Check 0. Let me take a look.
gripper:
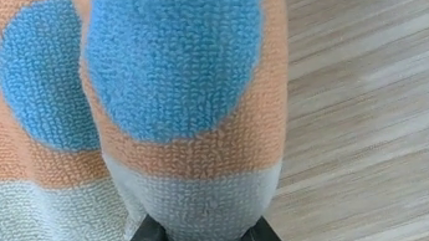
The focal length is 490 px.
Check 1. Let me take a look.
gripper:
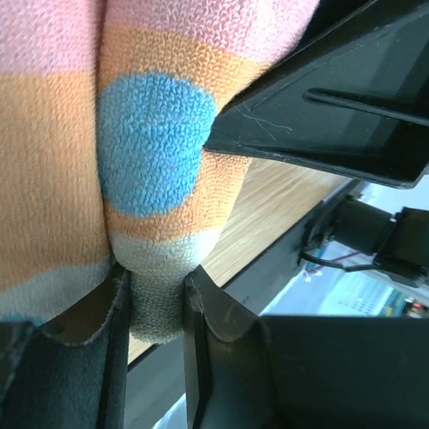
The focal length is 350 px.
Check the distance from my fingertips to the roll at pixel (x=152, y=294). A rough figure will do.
25 millimeters
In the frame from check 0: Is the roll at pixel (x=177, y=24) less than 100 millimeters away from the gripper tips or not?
yes
